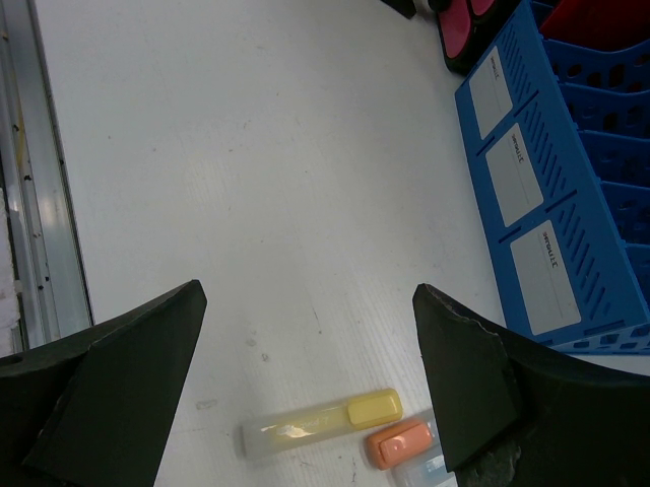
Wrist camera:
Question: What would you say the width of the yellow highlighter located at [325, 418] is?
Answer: ~1.0 in

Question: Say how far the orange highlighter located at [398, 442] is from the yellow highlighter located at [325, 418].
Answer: ~2.2 in

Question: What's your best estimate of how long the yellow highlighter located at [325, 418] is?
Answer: ~4.6 in

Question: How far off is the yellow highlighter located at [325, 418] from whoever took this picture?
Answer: ~11.2 in

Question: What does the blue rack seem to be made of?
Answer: Plastic

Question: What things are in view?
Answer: Two capped pens or tubes, a blue plastic rack, a red and black object, gripper fingers

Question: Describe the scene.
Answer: A gripper's two dark fingers reach over a scuffed white surface. Two clear-bodied items with coloured ends, one yellow and one orange, lie near the bottom, and a blue slotted rack with white labels stands at the right. A metal rail runs along the left edge.

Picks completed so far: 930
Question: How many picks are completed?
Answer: 930 picks have been completed so far.

